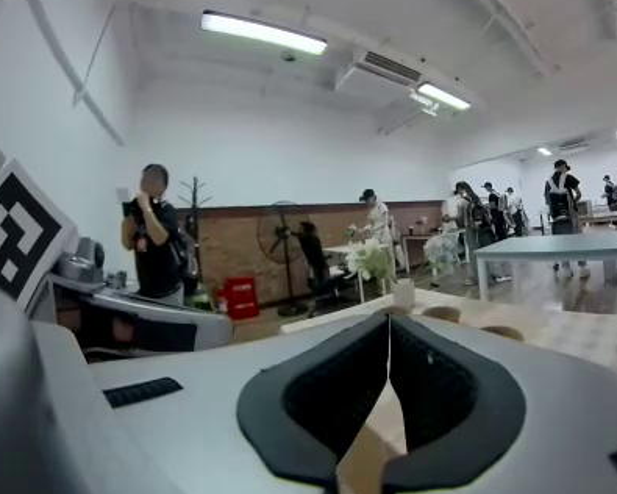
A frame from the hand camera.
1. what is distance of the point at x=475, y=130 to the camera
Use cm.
338.5
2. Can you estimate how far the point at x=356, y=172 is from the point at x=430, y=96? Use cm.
167.8
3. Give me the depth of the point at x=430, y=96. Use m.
2.524
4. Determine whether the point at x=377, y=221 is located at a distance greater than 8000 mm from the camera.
nope
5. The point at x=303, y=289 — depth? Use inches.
136.6
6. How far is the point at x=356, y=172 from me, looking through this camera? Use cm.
368.0
